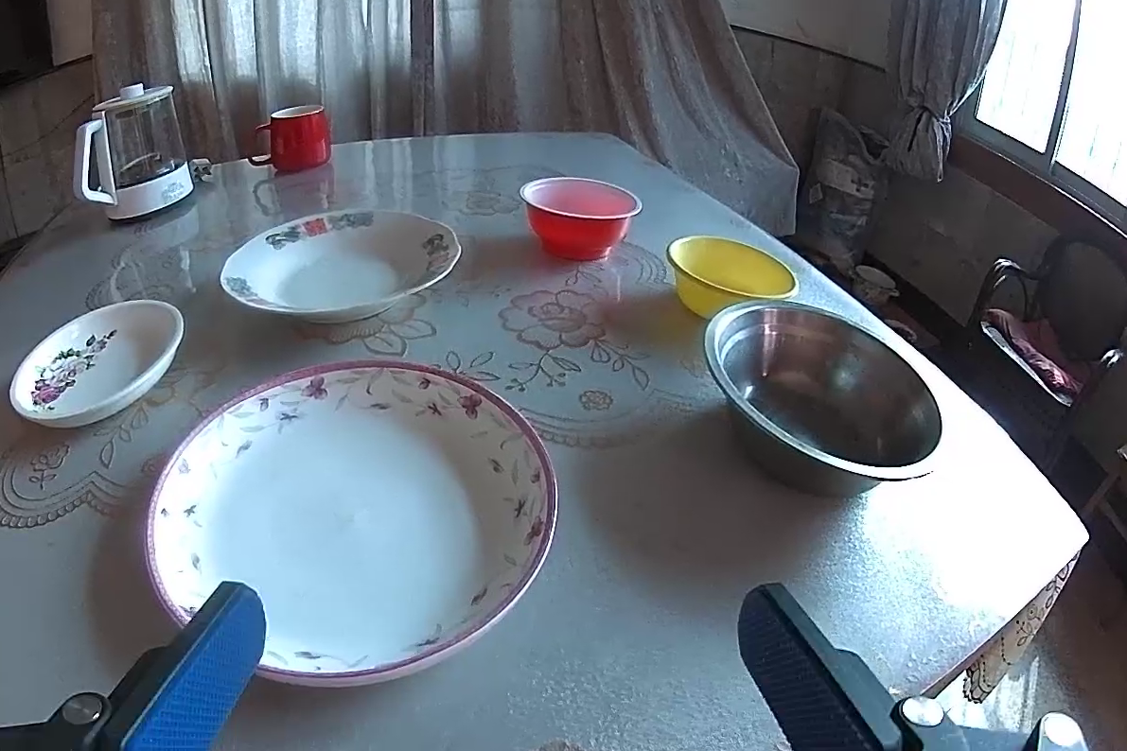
What would you say the width of the red bowl seen at <578, 217> is?
Options: 9.3 cm | 4.3 cm | 20.1 cm | 2.0 cm
Answer: 9.3 cm
How far is the white bowl seen at <336, 264> to the red bowl seen at <578, 217>?
Options: 11.3 cm | 3.0 cm | 21.9 cm | 5.8 cm
Answer: 21.9 cm
Not the pixel distance, the real one: how far is the yellow bowl seen at <757, 272> from the red mug seen at <300, 131>?
Options: 62.7 cm | 33.7 cm
Answer: 62.7 cm
Guess how far the metal bowl seen at <836, 413> is from the lens.
Options: 35.5 cm | 12.7 cm | 21.2 cm
Answer: 35.5 cm
